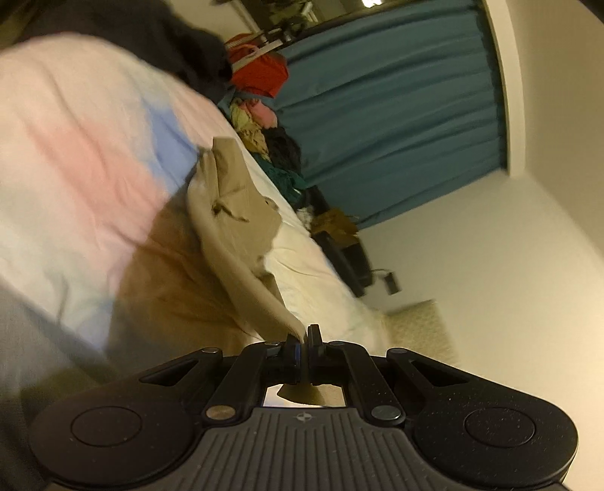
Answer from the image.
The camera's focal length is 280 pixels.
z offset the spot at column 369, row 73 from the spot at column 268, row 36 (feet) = 1.9
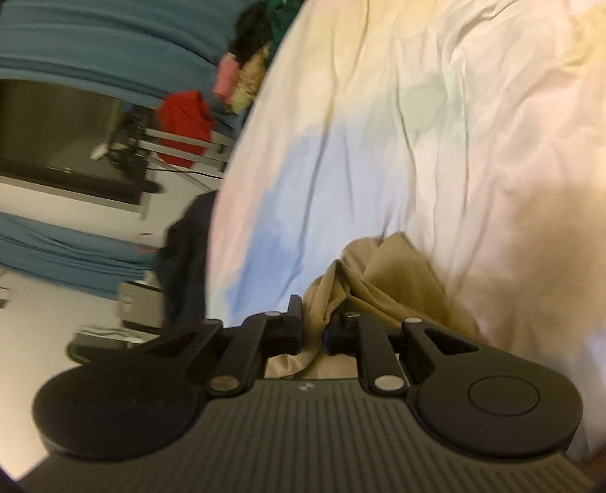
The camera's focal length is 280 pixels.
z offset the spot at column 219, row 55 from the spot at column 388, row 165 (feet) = 3.4
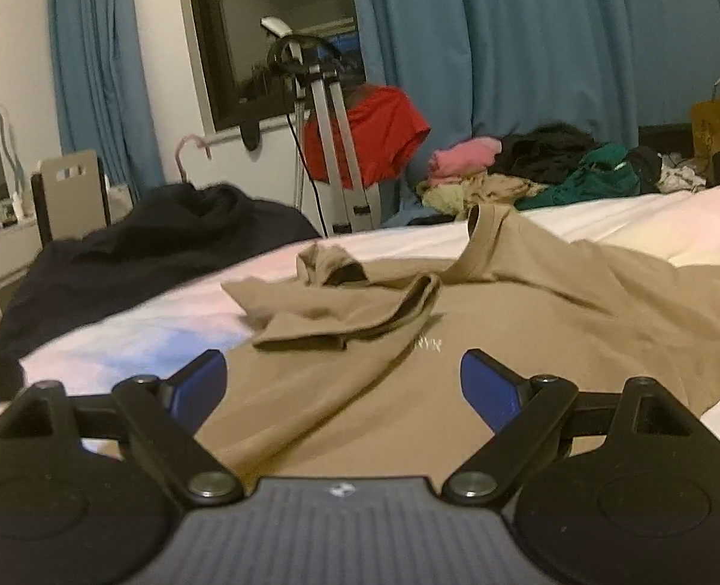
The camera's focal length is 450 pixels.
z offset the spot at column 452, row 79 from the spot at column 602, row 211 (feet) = 2.9
